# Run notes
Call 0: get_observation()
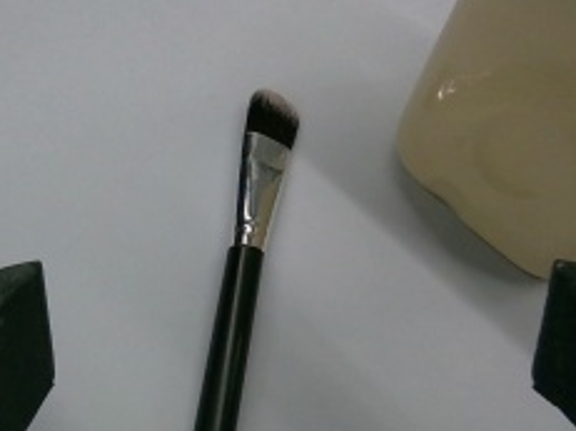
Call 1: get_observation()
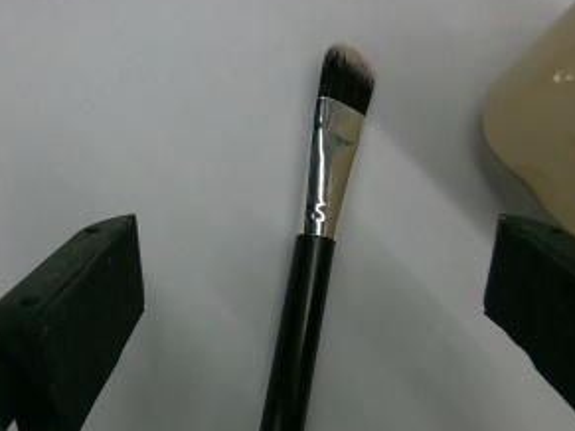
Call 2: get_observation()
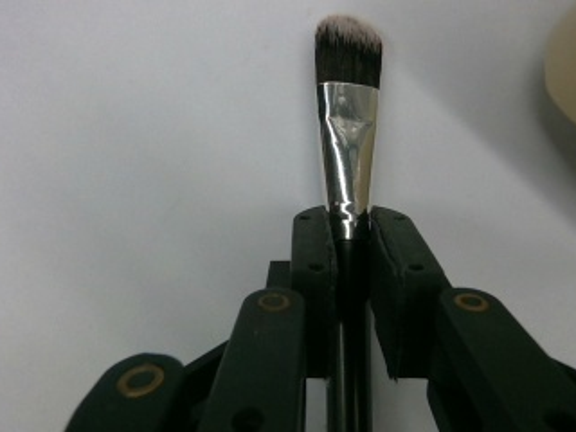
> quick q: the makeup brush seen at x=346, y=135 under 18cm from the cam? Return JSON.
{"result": true}
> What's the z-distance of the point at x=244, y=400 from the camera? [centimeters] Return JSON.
{"result_cm": 4.8}
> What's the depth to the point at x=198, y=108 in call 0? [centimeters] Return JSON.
{"result_cm": 20.8}
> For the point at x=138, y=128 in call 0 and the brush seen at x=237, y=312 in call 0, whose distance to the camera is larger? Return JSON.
{"result": "point at x=138, y=128 in call 0"}
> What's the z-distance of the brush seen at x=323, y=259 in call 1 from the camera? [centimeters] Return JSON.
{"result_cm": 12.6}
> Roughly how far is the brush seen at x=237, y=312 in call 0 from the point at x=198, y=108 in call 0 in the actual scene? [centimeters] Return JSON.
{"result_cm": 8.6}
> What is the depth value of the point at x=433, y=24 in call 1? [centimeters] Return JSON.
{"result_cm": 16.1}
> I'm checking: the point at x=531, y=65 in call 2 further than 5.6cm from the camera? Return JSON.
{"result": true}
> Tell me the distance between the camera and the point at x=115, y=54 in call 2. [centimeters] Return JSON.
{"result_cm": 13.1}
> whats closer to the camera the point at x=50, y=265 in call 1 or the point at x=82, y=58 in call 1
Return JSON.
{"result": "point at x=50, y=265 in call 1"}
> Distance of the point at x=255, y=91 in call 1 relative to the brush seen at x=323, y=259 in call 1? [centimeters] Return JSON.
{"result_cm": 6.3}
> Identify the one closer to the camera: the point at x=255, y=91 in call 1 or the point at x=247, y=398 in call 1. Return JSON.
{"result": "point at x=247, y=398 in call 1"}
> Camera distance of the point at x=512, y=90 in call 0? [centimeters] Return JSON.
{"result_cm": 14.6}
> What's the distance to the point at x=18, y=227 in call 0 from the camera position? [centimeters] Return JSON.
{"result_cm": 17.3}
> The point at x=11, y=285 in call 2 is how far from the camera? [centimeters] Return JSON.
{"result_cm": 12.4}
